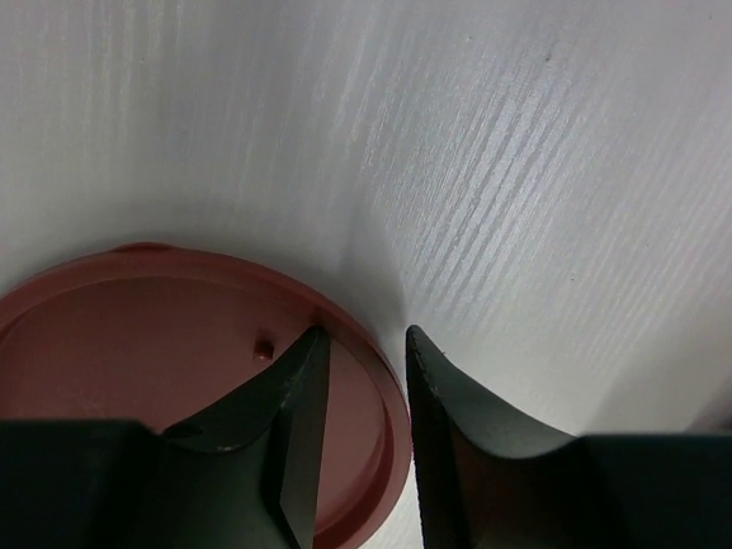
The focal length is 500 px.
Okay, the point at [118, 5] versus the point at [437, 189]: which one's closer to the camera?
The point at [118, 5]

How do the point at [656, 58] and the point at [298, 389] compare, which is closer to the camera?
The point at [298, 389]

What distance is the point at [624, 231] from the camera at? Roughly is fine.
15 cm

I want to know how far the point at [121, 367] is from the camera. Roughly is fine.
15 cm

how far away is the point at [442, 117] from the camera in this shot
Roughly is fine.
13 cm

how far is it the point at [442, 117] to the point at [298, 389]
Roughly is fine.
8 cm

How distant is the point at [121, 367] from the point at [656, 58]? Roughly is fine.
17 cm

